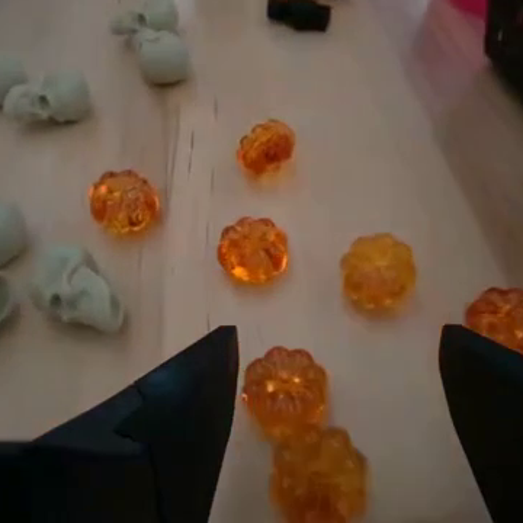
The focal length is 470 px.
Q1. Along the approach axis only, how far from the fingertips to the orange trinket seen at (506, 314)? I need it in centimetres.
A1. 3.0

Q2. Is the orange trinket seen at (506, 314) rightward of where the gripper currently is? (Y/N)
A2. Y

